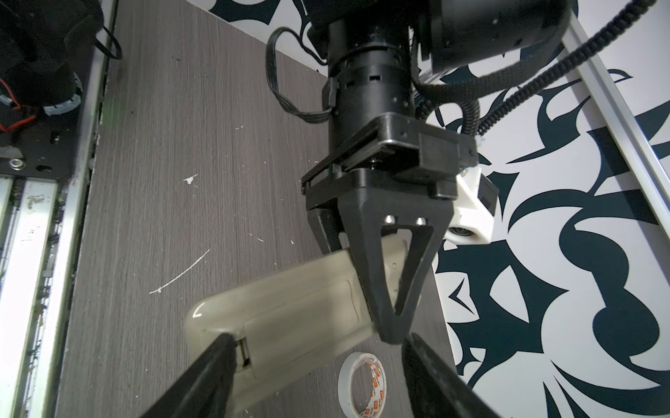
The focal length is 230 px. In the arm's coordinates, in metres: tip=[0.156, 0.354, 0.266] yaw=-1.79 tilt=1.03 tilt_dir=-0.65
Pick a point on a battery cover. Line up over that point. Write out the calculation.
Battery cover: at (307, 326)
Going straight down, the gripper lands at: (294, 343)
Gap right in the picture ≈ 0.006 m
Gap up in the picture ≈ 0.006 m
Picture right, in the arm's axes = (cos(yaw), sin(yaw)) = (cos(-1.79), sin(-1.79)) = (-0.217, -0.976)
Picture up, in the arm's axes = (-sin(yaw), cos(yaw)) = (0.976, -0.217)
Move = gap right × picture right + gap up × picture up = 0.006 × (-0.217, -0.976) + 0.006 × (0.976, -0.217) = (0.005, -0.007) m
Goal = tip + move = (0.156, 0.354) + (0.005, -0.007) = (0.161, 0.347) m
Length of the move = √(0.005² + (-0.007)²) = 0.009 m
Already lined up (within 0.02 m)? 0.009 < 0.02, so yes
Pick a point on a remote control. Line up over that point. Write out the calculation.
Remote control: at (290, 310)
Going straight down, the gripper lands at: (294, 343)
Gap right in the picture ≈ -0.004 m
Gap up in the picture ≈ 0.013 m
Picture right, in the arm's axes = (cos(yaw), sin(yaw)) = (cos(-1.79), sin(-1.79)) = (-0.217, -0.976)
Picture up, in the arm's axes = (-sin(yaw), cos(yaw)) = (0.976, -0.217)
Move = gap right × picture right + gap up × picture up = -0.004 × (-0.217, -0.976) + 0.013 × (0.976, -0.217) = (0.014, 0.001) m
Goal = tip + move = (0.156, 0.354) + (0.014, 0.001) = (0.170, 0.355) m
Length of the move = √(0.014² + 0.001²) = 0.014 m
Already lined up (within 0.02 m)? 0.014 < 0.02, so yes
